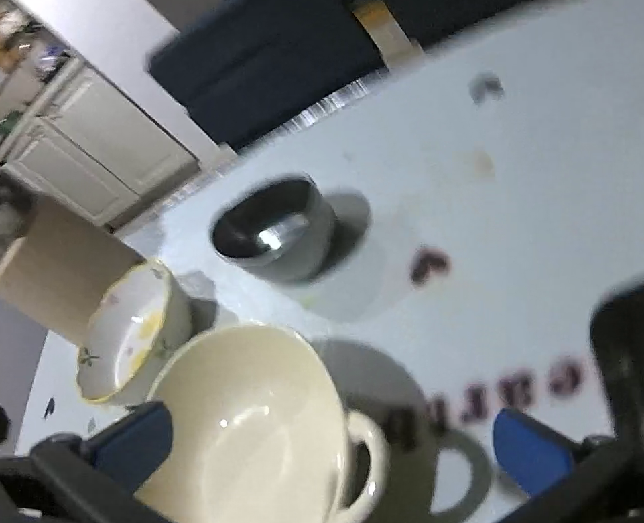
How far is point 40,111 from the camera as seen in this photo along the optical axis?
2.19 metres

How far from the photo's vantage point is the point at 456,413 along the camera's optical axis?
0.818 feet

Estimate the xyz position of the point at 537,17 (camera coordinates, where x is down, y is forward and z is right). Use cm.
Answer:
(-23.3, 39.6, 19.8)

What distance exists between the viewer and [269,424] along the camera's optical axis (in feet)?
1.05

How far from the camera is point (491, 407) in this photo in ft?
0.78

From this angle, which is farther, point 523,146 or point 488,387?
point 523,146

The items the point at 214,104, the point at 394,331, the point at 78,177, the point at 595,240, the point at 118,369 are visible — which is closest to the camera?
the point at 595,240

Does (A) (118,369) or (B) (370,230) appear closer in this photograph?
(B) (370,230)

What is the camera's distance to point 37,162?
94.90 inches

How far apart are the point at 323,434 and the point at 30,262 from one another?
0.38m

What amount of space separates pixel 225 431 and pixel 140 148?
2.33 metres

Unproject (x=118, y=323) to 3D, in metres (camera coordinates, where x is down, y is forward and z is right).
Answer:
(0.062, 0.491, -0.214)

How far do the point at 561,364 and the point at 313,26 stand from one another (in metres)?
0.72

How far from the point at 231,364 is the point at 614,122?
308 mm

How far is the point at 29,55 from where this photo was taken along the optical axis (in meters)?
2.14

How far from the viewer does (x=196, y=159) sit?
2.42 metres

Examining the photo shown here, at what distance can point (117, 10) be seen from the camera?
1758mm

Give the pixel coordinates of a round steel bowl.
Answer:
[278,236]
